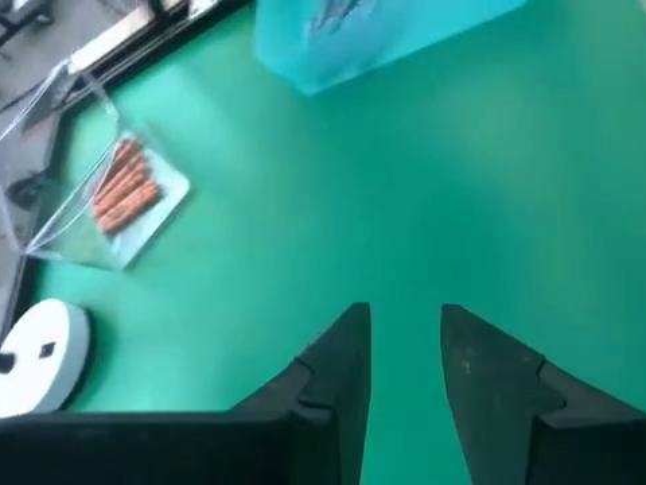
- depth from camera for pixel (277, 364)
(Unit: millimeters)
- about 350 millimeters
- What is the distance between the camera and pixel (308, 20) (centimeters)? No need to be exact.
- about 49 centimeters
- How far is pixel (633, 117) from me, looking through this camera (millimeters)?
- about 270 millimeters
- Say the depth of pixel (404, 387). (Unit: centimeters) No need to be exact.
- about 29 centimeters
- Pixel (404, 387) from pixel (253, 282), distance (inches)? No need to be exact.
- about 7 inches
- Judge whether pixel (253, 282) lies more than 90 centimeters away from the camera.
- no
